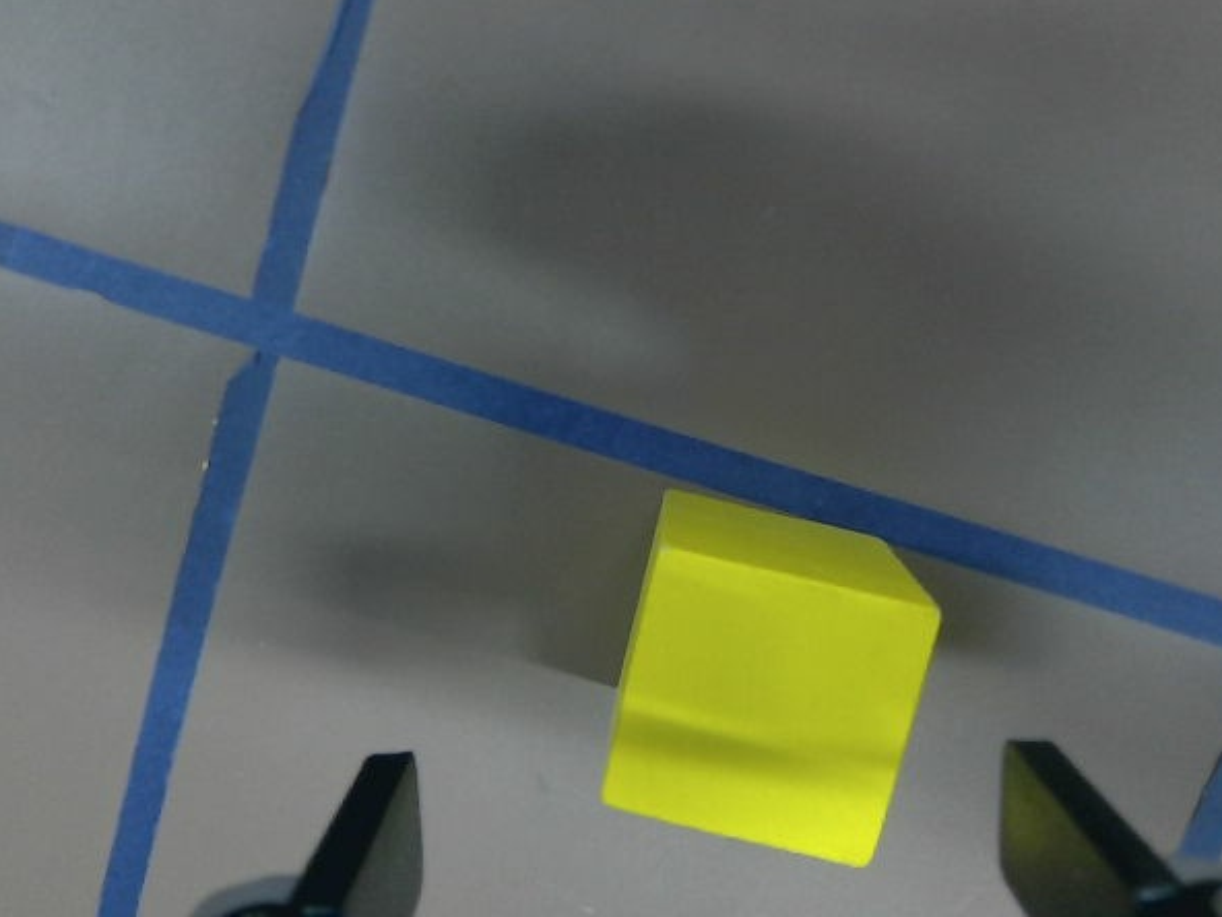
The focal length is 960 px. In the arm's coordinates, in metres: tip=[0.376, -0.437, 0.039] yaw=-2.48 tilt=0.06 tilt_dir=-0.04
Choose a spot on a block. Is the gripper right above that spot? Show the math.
Block: at (766, 680)
Going straight down, the gripper lands at: (703, 768)
Error right in the picture ≈ 0.011 m
Error up in the picture ≈ 0.017 m
Picture right, in the arm's axes = (cos(yaw), sin(yaw)) = (cos(-2.48), sin(-2.48)) = (-0.789, -0.614)
Picture up, in the arm's axes = (-sin(yaw), cos(yaw)) = (0.614, -0.789)
Move = error right · picture right + error up · picture up = 0.011 · (-0.789, -0.614) + 0.017 · (0.614, -0.789) = (0.002, -0.020) m
Goal = tip + move = (0.376, -0.437) + (0.002, -0.020) = (0.378, -0.457) m
Length of the move = √(0.002² + (-0.020)²) = 0.02010 m
Lined up (within 0.02 m)? 0.02010 ≥ 0.02, so no
